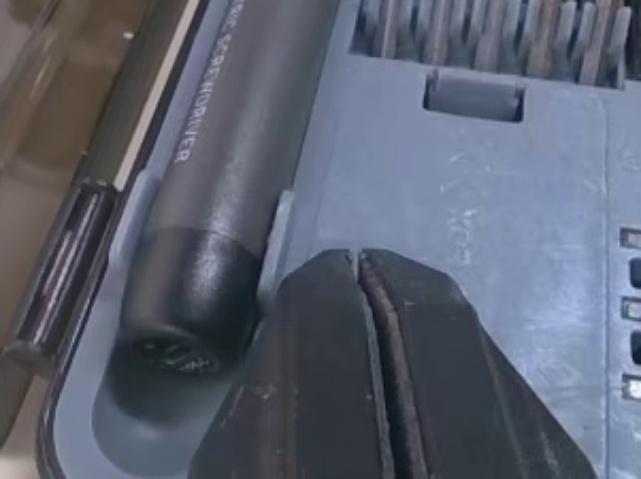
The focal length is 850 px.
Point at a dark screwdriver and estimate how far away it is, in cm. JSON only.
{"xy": [248, 62], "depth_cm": 12.1}
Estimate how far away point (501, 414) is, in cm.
6.5
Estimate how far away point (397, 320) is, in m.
0.08
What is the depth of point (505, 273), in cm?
10.8
